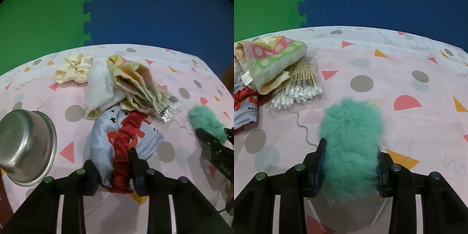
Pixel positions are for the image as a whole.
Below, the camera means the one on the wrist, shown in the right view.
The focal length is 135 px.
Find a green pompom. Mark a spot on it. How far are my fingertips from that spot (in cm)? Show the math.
Where the fingertips would meet: at (348, 142), depth ≈ 12.9 cm
Green pompom: at (351, 129), depth ≈ 10.6 cm
Ahead = object depth - fingertip depth = 10.6 - 12.9 = -2.3 cm
Right of the fingertips ≈ 0.2 cm
Down from the fingertips ≈ -1.7 cm
Total distance = √(ahead² + right² + down²) = √((-2.3)² + 0.2² + (-1.7)²) = 2.9 cm
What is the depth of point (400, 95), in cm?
16.7
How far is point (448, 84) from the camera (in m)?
0.19
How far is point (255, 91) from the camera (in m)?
0.14
